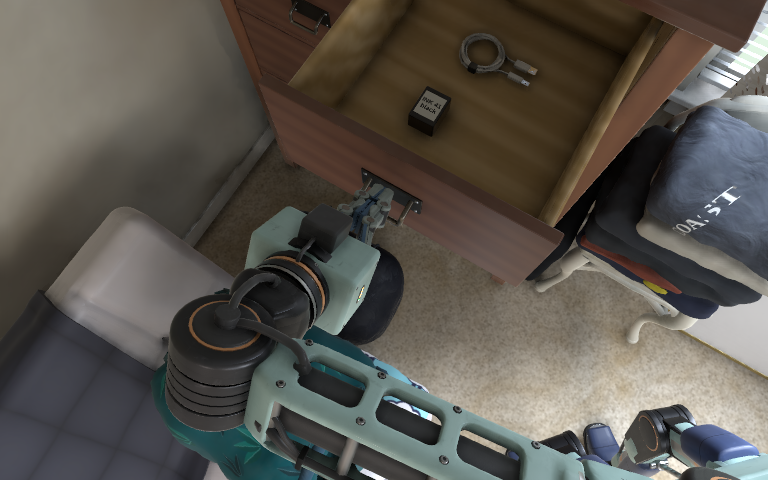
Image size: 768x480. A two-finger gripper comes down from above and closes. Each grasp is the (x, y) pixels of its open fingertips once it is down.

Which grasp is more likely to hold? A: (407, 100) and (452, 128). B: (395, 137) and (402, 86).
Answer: A

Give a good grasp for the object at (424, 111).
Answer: [[410, 105], [448, 125]]

